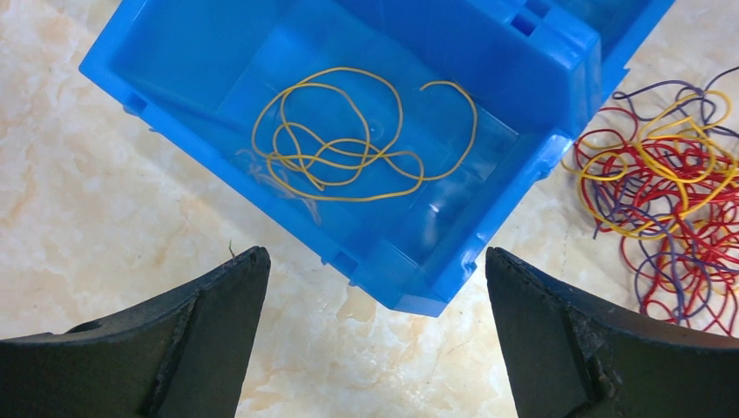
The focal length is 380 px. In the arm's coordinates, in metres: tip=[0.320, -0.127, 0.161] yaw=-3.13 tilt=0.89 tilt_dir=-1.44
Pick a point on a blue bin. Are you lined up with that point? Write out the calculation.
Blue bin: pixel (193, 60)
Where the gripper would land if lowered straight down: (400, 236)
Error right in the picture ≈ -0.130 m
Error up in the picture ≈ 0.117 m
Picture right, in the arm's axes = (cos(yaw), sin(yaw)) = (cos(-3.13), sin(-3.13)) = (-1.000, -0.012)
Picture up, in the arm's axes = (-sin(yaw), cos(yaw)) = (0.012, -1.000)
Move = error right * picture right + error up * picture up = -0.130 * (-1.000, -0.012) + 0.117 * (0.012, -1.000) = (0.131, -0.115) m
New position = tip + move = (0.320, -0.127) + (0.131, -0.115) = (0.451, -0.242) m
Length of the move = sqrt(0.131^2 + (-0.115)^2) = 0.174 m
Lined up (within 0.02 m)? 0.174 >= 0.02, so no
